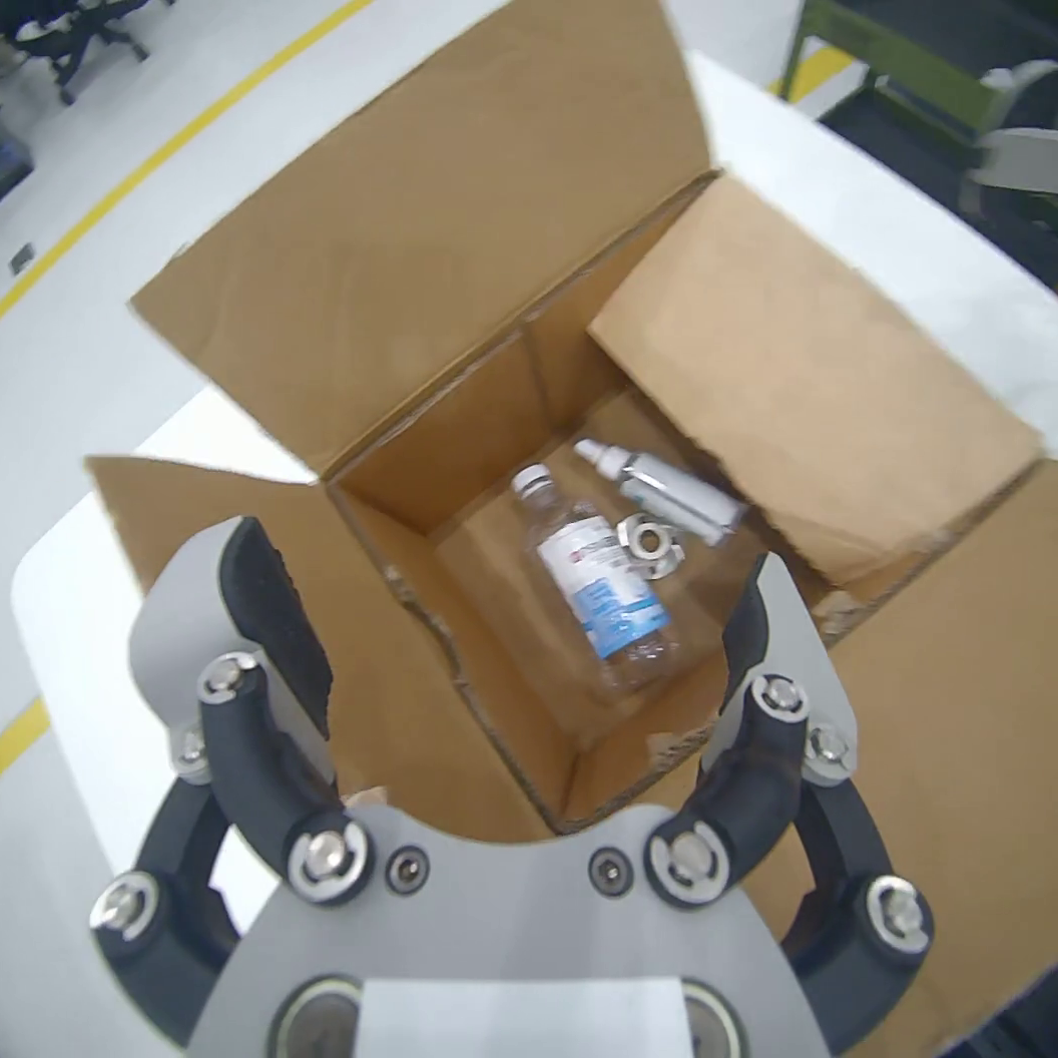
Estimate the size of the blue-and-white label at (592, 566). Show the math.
Real span ~ 9.2 cm
Edge pixels: (569, 525), (635, 640)
Apparent span = sqrt((635 - 569)**2 + (640 - 525)**2) = 133 px
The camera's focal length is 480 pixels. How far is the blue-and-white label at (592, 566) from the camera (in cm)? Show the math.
Depth = focal length * real span / apparent span = 480 * 9.2 / 133 = 33.2 cm
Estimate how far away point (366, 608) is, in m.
0.241
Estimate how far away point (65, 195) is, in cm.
166.0
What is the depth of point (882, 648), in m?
0.200
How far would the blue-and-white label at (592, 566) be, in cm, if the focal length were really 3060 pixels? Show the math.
Depth = focal length * real span / apparent span = 3060 * 9.2 / 133 = 211.7 cm
